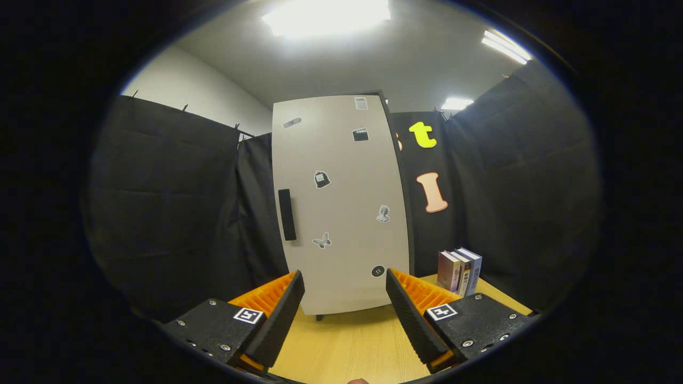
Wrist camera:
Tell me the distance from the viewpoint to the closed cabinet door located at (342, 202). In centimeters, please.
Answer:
Approximately 35.8 cm
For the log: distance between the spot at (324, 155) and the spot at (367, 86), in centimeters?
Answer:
Approximately 252.4 cm
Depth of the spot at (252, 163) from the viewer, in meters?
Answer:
Approximately 1.270 m
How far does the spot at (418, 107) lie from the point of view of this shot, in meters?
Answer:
Approximately 2.535 m
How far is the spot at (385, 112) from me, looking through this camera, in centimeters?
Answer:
Approximately 38.1 cm
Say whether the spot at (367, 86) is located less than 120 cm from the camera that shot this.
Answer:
No
